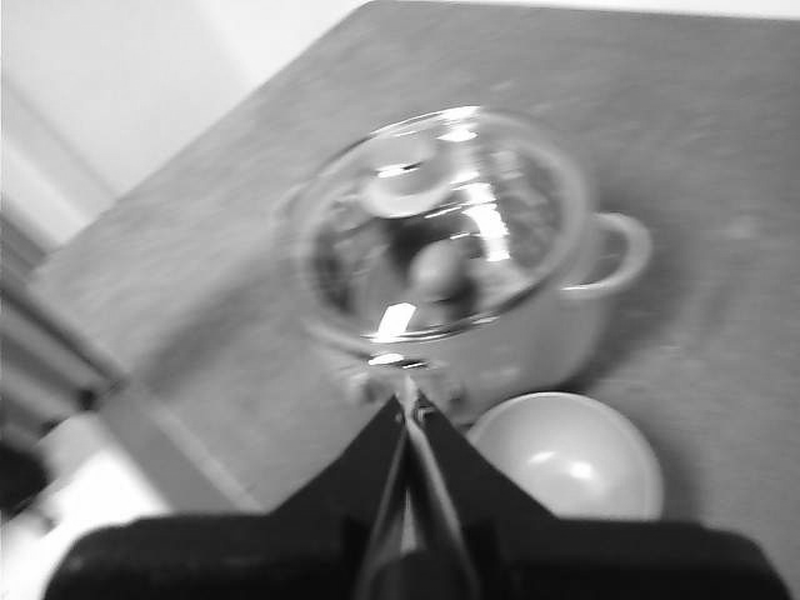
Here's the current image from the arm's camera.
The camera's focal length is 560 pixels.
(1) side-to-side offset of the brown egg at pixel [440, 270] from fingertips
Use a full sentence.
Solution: To be in line with the brown egg at pixel [440, 270], the fingertips should slide 2.6 cm to the right.
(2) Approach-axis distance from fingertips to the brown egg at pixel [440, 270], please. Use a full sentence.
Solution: Projected onto the approach axis, the distance from the fingertips to the brown egg at pixel [440, 270] comes to 31.4 cm.
